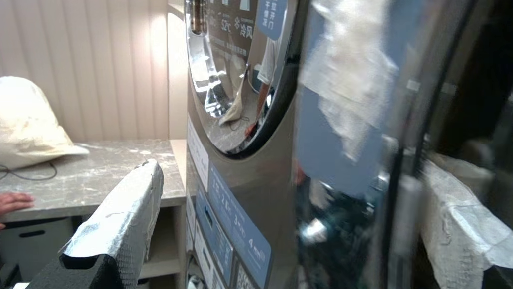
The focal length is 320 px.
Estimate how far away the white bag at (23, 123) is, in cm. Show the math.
True span ≈ 34.3 cm
Edges: (3, 77), (41, 163)
Span in pixels = √((41 - 3)² + (163 - 77)²) = 94 px
Distance from the camera = focal length × true span / span in pixels = 320 × 34.3 / 94 = 116.8 cm
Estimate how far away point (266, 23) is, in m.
0.385
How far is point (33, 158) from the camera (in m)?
1.193
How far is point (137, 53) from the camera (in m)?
1.398
